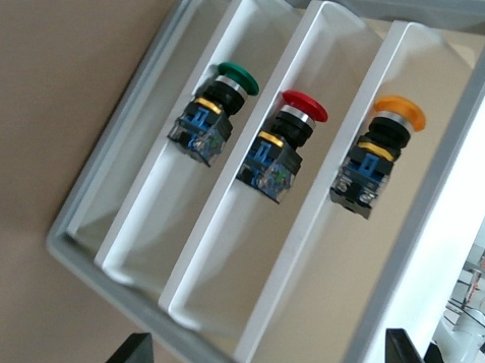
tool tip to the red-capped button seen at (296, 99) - 17.0 cm.
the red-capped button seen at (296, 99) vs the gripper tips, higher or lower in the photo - Higher.
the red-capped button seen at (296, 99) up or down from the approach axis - Up.
